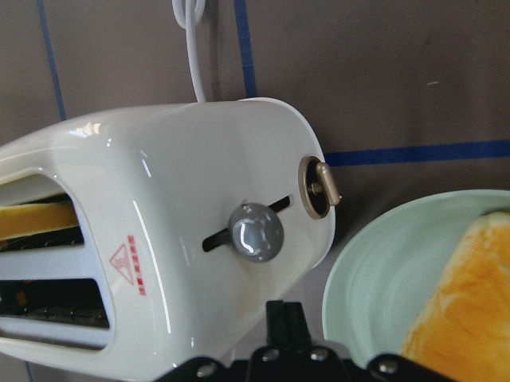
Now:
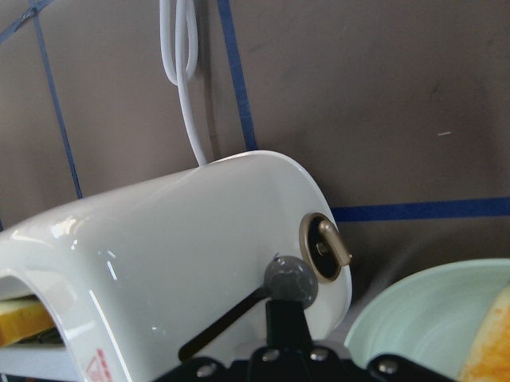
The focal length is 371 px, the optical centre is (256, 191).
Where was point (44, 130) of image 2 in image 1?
[35, 76]
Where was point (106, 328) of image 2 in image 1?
[137, 212]
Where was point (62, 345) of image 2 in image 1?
[79, 243]
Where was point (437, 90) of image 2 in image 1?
[429, 43]
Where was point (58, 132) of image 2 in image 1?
[50, 78]
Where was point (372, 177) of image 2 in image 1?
[364, 124]
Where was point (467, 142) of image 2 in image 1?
[451, 91]
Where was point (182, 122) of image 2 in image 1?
[184, 69]
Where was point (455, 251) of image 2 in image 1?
[433, 192]
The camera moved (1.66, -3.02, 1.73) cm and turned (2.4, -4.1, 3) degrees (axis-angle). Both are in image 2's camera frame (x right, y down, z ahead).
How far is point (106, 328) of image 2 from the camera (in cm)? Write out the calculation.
Match in image 1: (137, 212)
Lens distortion: small
Without the rotation = (137, 212) rotated by (-2.4, 4.1, -3) degrees = (167, 232)
Disparity in y = 232 - 328 = -96 px
Pixels from centre = 232 - 191 = 41 px
Depth = (focal length * move down - pixels from centre * move ahead) / disparity = (371 * (-3.02) - 41 * 1.73) / (-96) = (-1120.42 - 70.93) / (-96) = -1191.35 / (-96) = 12.4 cm
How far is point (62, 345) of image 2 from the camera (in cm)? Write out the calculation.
Match in image 1: (79, 243)
Lens distortion: small
Without the rotation = (79, 243) rotated by (-2.4, 4.1, -3) degrees = (113, 265)
Disparity in y = 265 - 345 = -80 px
Pixels from centre = 265 - 191 = 74 px
Depth = (focal length * move down - pixels from centre * move ahead) / disparity = (371 * (-3.02) - 74 * 1.73) / (-80) = (-1120.42 - 128.02) / (-80) = -1248.44 / (-80) = 15.6 cm
